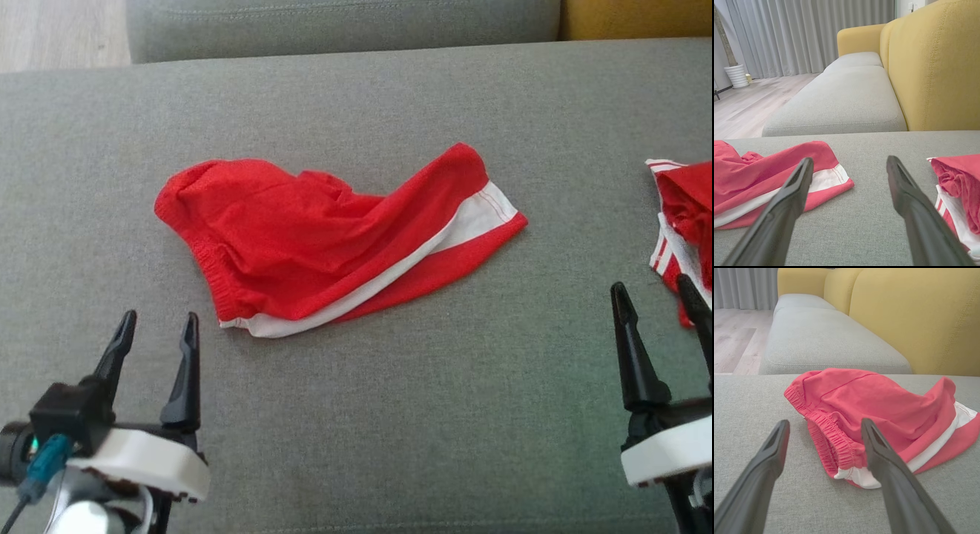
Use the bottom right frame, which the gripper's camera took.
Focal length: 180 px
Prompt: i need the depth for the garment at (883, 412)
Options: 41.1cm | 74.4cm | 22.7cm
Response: 22.7cm

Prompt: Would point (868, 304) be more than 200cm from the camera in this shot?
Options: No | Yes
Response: No

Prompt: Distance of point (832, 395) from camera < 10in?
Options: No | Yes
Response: Yes

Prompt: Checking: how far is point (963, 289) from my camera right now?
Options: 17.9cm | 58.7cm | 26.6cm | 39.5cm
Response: 58.7cm

